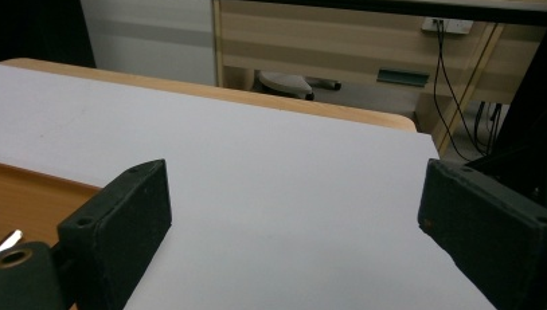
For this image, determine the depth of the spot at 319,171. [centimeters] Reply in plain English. The estimated depth of the spot at 319,171 from the camera is 29.8cm.
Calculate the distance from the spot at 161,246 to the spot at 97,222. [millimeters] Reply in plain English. Between the spot at 161,246 and the spot at 97,222, the distance is 164mm.
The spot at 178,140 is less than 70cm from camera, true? yes
